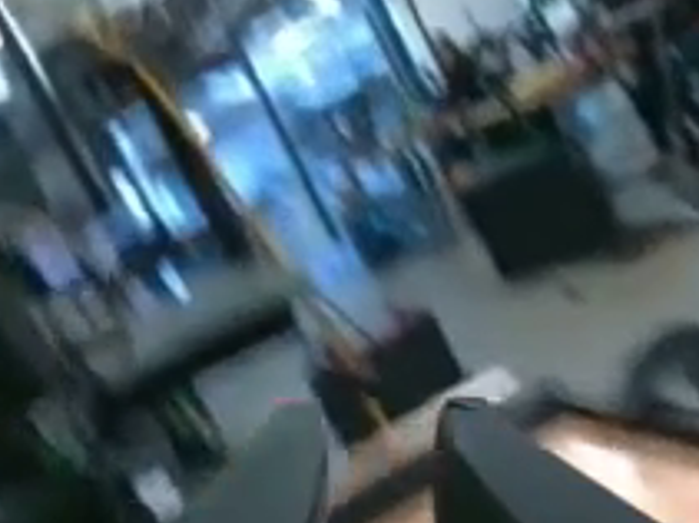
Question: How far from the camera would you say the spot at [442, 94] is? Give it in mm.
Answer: About 5128 mm

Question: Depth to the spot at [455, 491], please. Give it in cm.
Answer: About 9.3 cm

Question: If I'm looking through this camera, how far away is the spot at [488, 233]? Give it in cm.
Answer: About 491.2 cm

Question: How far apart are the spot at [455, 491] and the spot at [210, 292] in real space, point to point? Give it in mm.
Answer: About 1233 mm

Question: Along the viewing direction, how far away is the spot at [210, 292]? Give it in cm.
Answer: About 131.3 cm

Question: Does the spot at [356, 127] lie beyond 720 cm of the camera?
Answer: No

